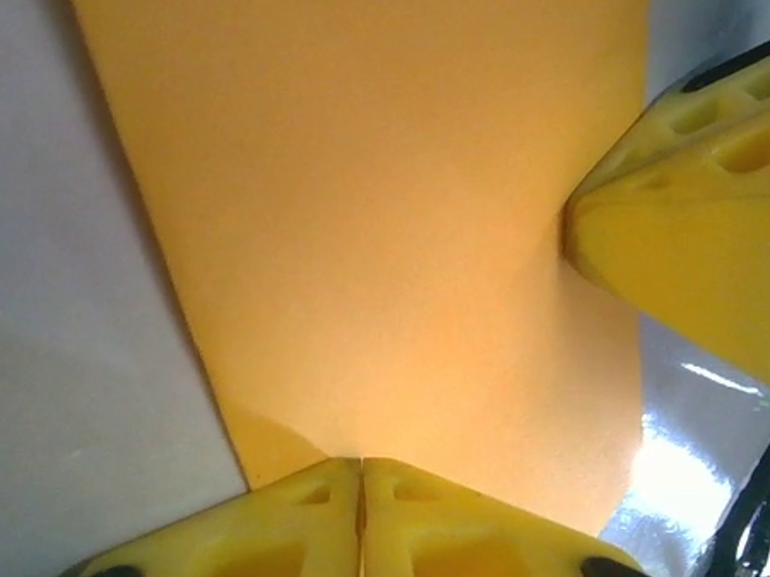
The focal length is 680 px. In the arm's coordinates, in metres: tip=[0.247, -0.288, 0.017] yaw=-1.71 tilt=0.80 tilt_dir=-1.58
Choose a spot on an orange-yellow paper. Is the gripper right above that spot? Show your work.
Orange-yellow paper: at (367, 45)
Where the gripper would land: (353, 487)
Error right in the image ~ 0.002 m
Error up in the image ~ 0.060 m
Image right, in the arm's axes = (cos(yaw), sin(yaw)) = (cos(-1.71), sin(-1.71)) = (-0.139, -0.990)
Image up, in the arm's axes = (-sin(yaw), cos(yaw)) = (0.990, -0.139)
Move = error right * image right + error up * image up = 0.002 * (-0.139, -0.990) + 0.060 * (0.990, -0.139) = (0.059, -0.010) m
New position = tip + move = (0.247, -0.288) + (0.059, -0.010) = (0.306, -0.298) m
Distance to move = sqrt(0.059**2 + (-0.010)**2) = 0.060 m
Lined up (within 0.02 m)? 0.060 >= 0.02, so no
